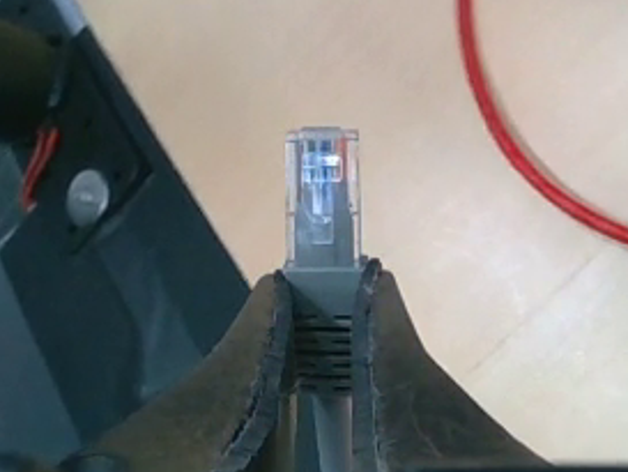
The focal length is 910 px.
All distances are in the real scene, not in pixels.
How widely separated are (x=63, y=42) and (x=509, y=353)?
0.998ft

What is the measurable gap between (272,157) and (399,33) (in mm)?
81

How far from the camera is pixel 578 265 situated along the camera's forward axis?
320 millimetres

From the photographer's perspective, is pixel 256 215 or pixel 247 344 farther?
pixel 256 215

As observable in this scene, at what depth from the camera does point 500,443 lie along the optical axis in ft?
0.270

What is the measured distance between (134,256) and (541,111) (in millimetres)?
218

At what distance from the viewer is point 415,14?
1.225 ft

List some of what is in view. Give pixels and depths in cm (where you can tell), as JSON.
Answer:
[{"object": "red cable", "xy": [523, 162]}, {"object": "plug", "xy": [323, 189], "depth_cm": 14.3}]

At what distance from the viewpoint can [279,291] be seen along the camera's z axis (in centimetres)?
13.5

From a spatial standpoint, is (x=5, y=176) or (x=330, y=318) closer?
(x=330, y=318)

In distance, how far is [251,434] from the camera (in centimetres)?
8.6

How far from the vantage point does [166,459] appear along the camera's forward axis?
7.8 centimetres

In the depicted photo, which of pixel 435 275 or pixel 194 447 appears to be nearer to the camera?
pixel 194 447

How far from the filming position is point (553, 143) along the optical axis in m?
0.331

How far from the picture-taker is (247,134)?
0.422 metres

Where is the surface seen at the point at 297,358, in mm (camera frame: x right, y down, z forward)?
(-2, 14, 107)

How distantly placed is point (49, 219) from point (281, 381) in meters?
0.418

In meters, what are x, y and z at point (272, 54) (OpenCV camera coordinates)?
(-0.019, -0.084, 0.418)
